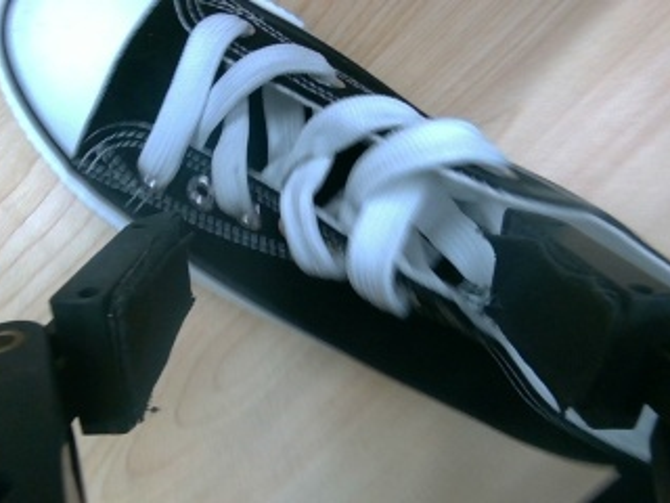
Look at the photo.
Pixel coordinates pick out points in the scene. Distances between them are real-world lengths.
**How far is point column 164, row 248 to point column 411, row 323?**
9.2 cm

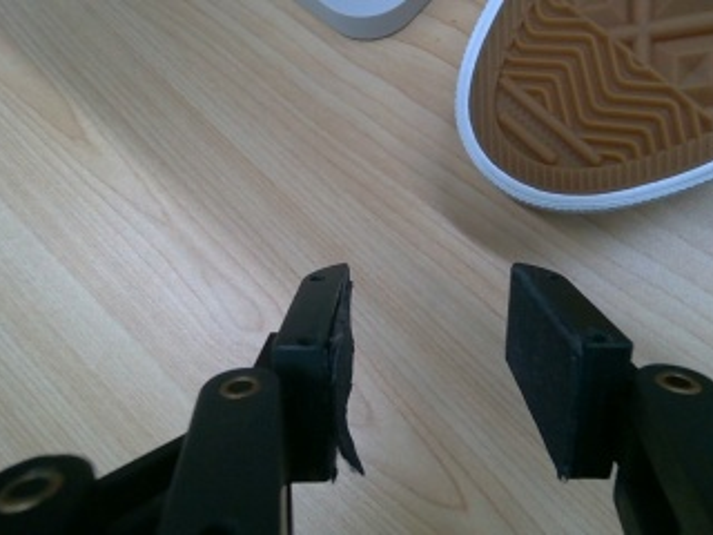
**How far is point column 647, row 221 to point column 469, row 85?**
7.8 cm

